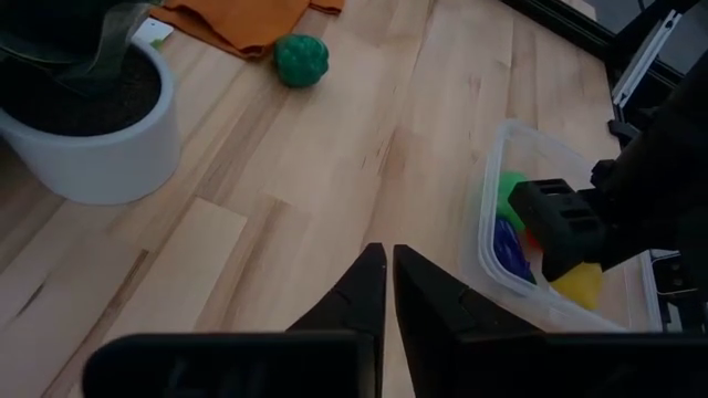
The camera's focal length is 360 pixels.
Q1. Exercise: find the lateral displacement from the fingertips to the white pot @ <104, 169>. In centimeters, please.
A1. 16.0 centimeters left.

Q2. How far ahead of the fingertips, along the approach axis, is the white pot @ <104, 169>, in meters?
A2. 0.108 meters.

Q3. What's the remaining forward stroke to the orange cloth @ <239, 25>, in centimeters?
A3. 29.8 centimeters.

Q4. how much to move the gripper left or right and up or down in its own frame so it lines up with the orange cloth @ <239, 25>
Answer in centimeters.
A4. 12.8 centimeters left and 10.1 centimeters up.

